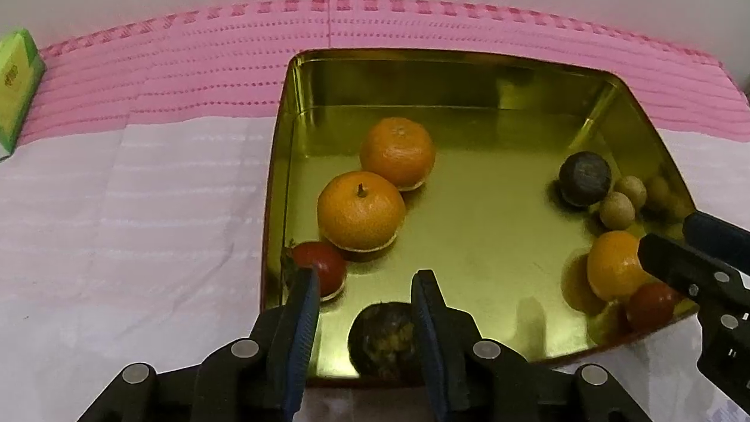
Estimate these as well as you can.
Coming at the small round red tomato at (316, 254) from the same side as the dark wrinkled fruit at (585, 173): is that the right or left in the camera image?
Answer: right
Which of the two gets the smaller horizontal pixel coordinate, the small round red tomato at (316, 254) or the dark wrinkled fruit at (585, 173)?
Answer: the small round red tomato
If y increases upward from the bottom of the image, is the y of the small round red tomato at (316, 254) minus the y of the dark wrinkled fruit at (585, 173) negative or positive?
Answer: negative
